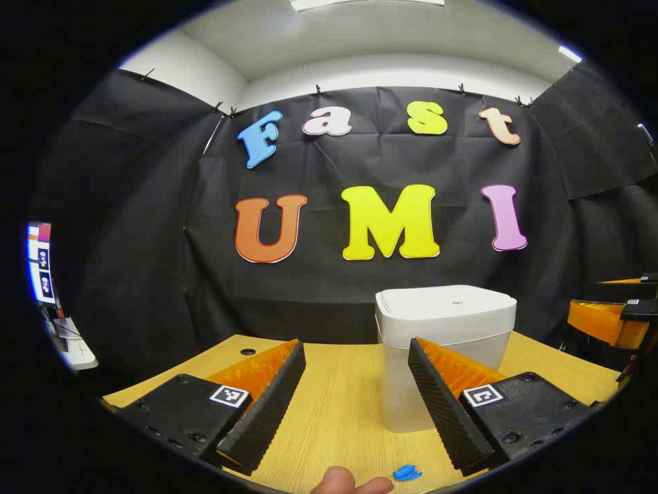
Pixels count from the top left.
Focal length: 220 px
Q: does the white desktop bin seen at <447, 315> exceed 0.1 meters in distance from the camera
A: yes
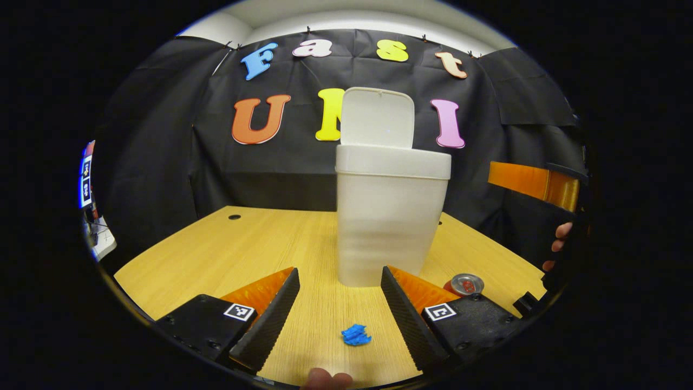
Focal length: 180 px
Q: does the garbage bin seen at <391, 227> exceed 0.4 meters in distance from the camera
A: no
